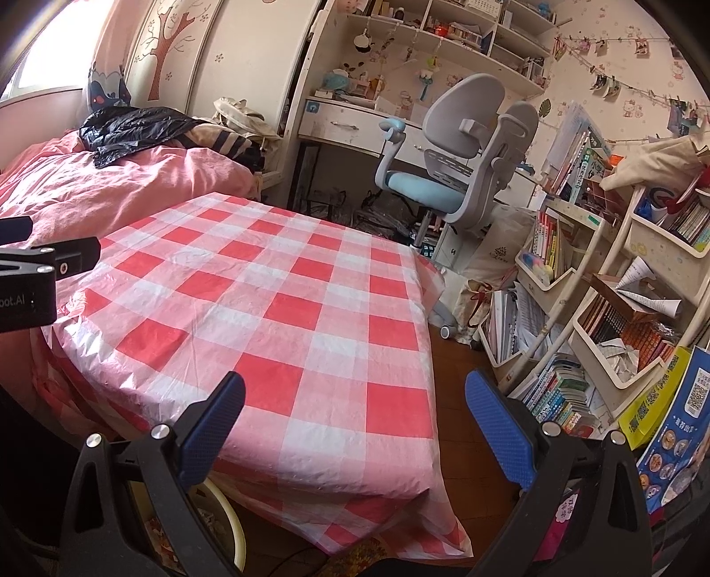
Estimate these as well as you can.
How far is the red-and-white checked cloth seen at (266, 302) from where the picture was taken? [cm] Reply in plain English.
Measured from the camera, the red-and-white checked cloth seen at (266, 302) is 29.5 cm away.

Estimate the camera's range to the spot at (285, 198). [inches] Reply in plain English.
The spot at (285, 198) is at a depth of 53.5 in.

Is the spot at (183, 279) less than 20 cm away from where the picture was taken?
no

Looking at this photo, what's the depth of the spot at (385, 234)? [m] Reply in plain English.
The distance from the camera to the spot at (385, 234) is 1.570 m.

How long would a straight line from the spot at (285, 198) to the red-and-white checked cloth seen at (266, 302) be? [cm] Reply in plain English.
The vector from the spot at (285, 198) to the red-and-white checked cloth seen at (266, 302) has a length of 122.1 cm.

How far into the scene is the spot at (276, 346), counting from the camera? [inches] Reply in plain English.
The spot at (276, 346) appears at a camera distance of 9.6 in.

